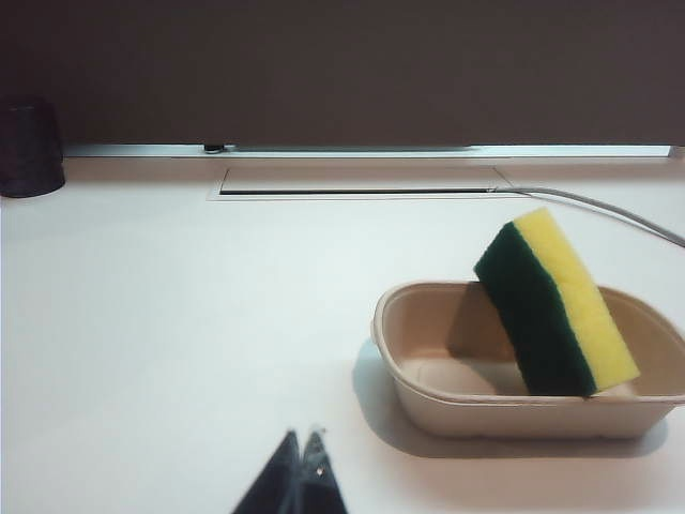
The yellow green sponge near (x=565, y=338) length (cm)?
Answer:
10.2 centimetres.
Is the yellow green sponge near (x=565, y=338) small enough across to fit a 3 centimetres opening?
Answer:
No.
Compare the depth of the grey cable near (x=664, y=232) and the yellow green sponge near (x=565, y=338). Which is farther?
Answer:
The grey cable.
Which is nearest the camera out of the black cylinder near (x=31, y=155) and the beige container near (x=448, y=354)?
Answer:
The beige container.
